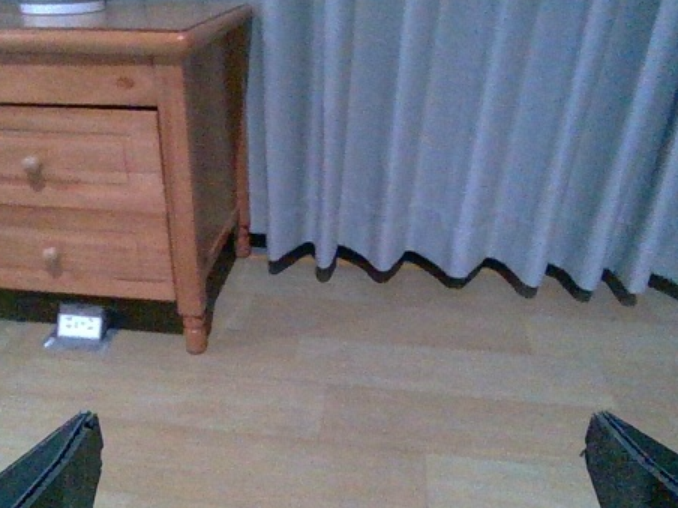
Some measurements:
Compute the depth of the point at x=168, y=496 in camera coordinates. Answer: Around 28.6in.
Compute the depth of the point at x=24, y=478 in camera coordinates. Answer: Around 3.0in.
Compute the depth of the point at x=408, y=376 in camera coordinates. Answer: Around 38.9in.
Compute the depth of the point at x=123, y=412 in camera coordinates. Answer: Around 34.3in.
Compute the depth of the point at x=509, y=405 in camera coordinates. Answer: Around 36.5in.
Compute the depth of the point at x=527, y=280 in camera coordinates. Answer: Around 43.3in.
